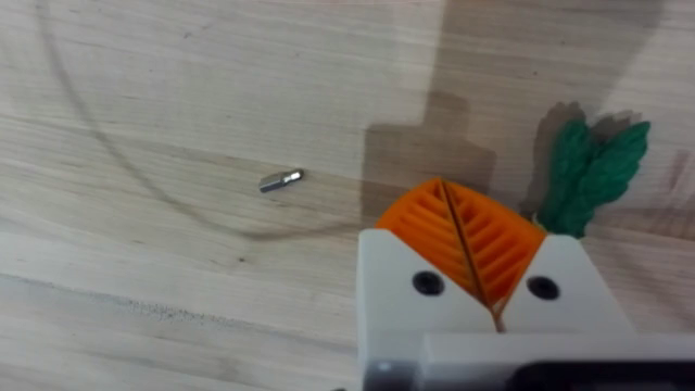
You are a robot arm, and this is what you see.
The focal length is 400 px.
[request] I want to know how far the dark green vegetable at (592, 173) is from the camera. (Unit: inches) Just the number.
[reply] 6.3
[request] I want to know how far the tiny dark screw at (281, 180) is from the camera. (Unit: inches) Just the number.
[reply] 7.8
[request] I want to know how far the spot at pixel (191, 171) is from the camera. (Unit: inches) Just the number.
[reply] 8.1
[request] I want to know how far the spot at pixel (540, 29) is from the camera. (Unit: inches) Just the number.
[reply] 5.8
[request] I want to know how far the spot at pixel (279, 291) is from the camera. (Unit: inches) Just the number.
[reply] 9.9
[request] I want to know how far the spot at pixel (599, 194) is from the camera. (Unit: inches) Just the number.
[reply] 6.4
